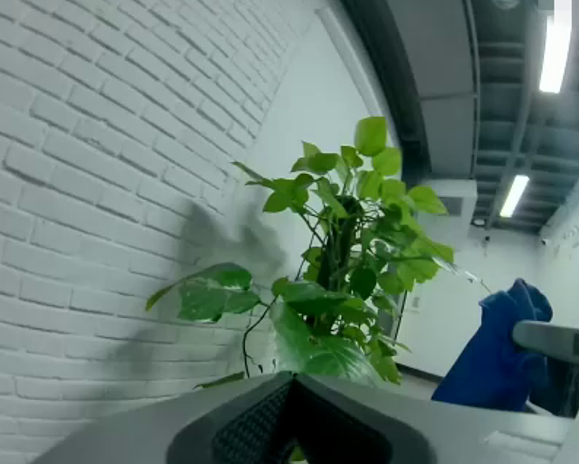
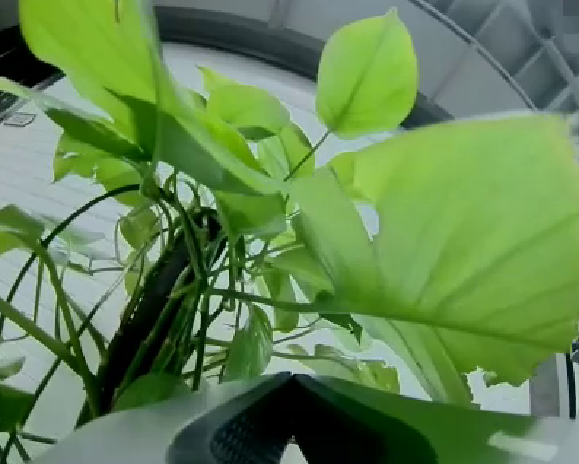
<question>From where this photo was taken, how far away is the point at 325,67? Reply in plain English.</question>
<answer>The point at 325,67 lies at roughly 22.9 centimeters from the camera.</answer>
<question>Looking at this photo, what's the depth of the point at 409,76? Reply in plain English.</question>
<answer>The distance from the camera to the point at 409,76 is 17.7 centimeters.</answer>
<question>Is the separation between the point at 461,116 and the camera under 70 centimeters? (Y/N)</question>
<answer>N</answer>
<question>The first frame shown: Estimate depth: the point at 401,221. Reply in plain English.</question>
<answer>The point at 401,221 appears at a camera distance of 55.1 centimeters.</answer>
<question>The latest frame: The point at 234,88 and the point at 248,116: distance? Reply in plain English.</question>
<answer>Straight-line distance, the point at 234,88 to the point at 248,116: 3.6 centimeters.</answer>
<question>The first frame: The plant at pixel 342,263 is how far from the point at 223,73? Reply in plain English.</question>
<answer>The segment joining the point at 223,73 and the plant at pixel 342,263 has a length of 75.4 centimeters.</answer>
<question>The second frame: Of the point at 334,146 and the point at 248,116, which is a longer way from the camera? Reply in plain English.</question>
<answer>Of the point at 334,146 and the point at 248,116, the more remote from the camera is the point at 334,146.</answer>
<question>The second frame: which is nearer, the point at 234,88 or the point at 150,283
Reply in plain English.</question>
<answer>Of the point at 234,88 and the point at 150,283, nearest the camera position is the point at 234,88.</answer>
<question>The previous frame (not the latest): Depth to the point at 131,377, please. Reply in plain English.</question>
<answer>Relative to the camera, the point at 131,377 sits at a depth of 46.5 centimeters.</answer>
